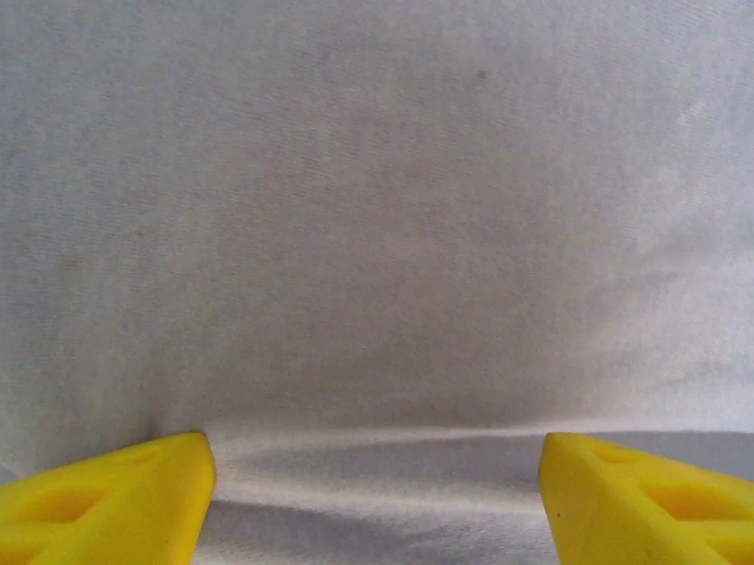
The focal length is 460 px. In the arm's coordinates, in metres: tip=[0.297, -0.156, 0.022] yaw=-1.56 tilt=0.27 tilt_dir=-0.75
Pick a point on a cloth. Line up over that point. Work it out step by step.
Cloth: at (372, 241)
Spot straight below the gripper: (370, 447)
Error right in the image: about 0.000 m
Error up in the image: about 0.044 m
Image right, in the arm's axes = (cos(yaw), sin(yaw)) = (cos(-1.56), sin(-1.56)) = (0.011, -1.000)
Image up, in the arm's axes = (-sin(yaw), cos(yaw)) = (1.000, 0.011)
Move = error right * image right + error up * image up = 0.000 * (0.011, -1.000) + 0.044 * (1.000, 0.011) = (0.044, 0.000) m
Target = tip + move = (0.297, -0.156) + (0.044, 0.000) = (0.341, -0.156) m
Distance to move = sqrt(0.044^2 + 0.000^2) = 0.044 m
Lined up before the move (within 0.02 m)? 0.044 >= 0.02, so no
